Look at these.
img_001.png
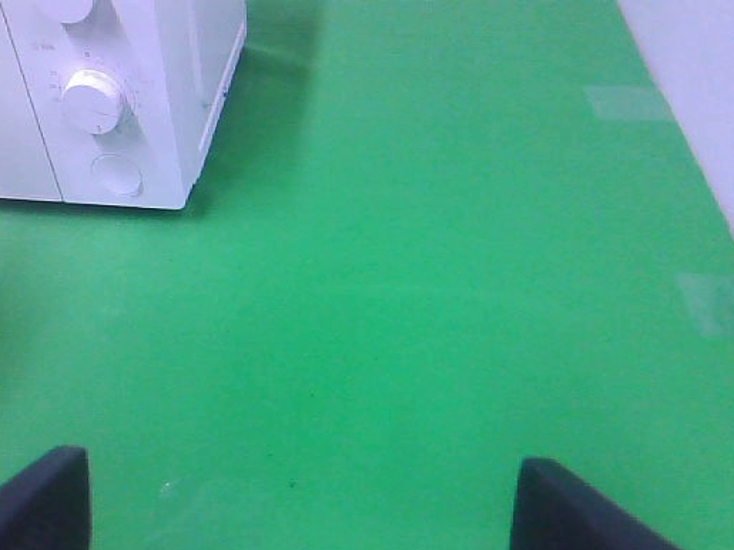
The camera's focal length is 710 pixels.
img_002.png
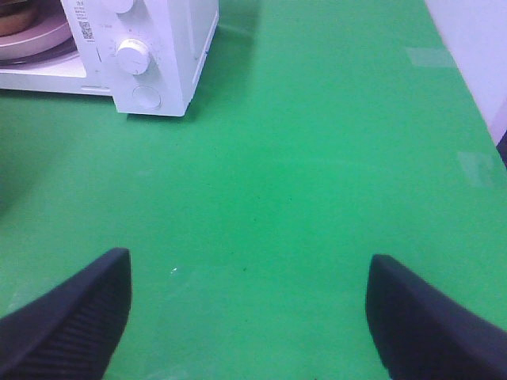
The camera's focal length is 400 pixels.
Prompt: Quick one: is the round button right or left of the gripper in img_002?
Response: left

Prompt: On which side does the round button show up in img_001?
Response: left

